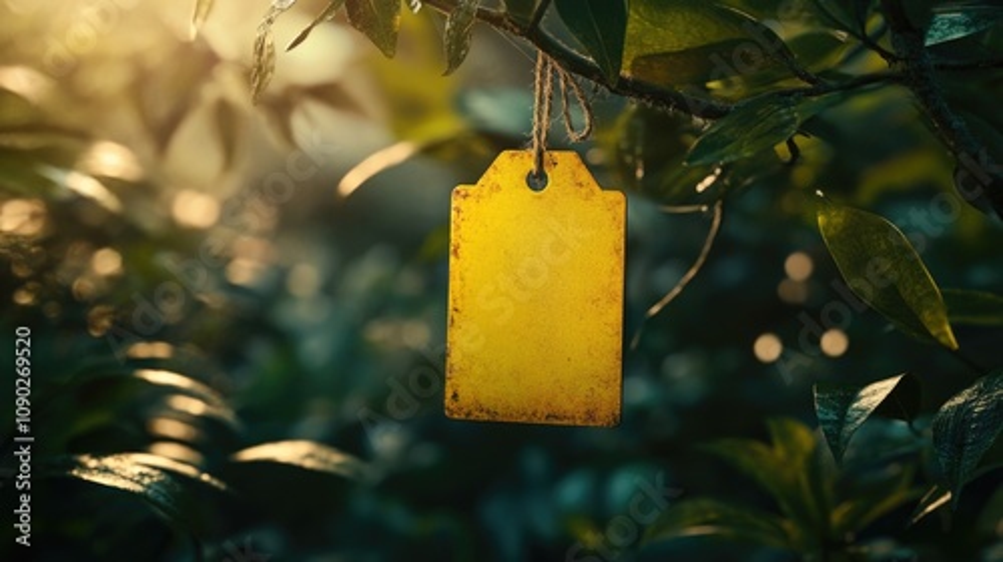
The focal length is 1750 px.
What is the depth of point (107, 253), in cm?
99.7
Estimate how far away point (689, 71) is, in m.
0.608
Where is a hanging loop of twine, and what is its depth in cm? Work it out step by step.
Pixel: (546, 101)
Edges: (542, 177), (556, 63)
Size in the image = sqrt((556 - 542)**2 + (177 - 63)**2) = 115 px
Physical size ~ 4.2 cm
Distance = focal length * physical size / size in the image = 1750 * 4.2 / 115 = 63.9 cm
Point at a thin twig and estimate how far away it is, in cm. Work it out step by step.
Pixel: (689, 273)
Edges: (632, 348), (723, 201)
Size in the image = sqrt((723 - 632)**2 + (348 - 201)**2) = 173 px
Physical size ~ 6.6 cm
Distance = focal length * physical size / size in the image = 1750 * 6.6 / 173 = 66.8 cm
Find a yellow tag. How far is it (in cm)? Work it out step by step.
Pixel: (536, 296)
Edges: (532, 155), (534, 422)
Size in the image = sqrt((534 - 532)**2 + (422 - 155)**2) = 267 px
Physical size ~ 9.8 cm
Distance = focal length * physical size / size in the image = 1750 * 9.8 / 267 = 64.2 cm
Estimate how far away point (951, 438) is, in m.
0.567
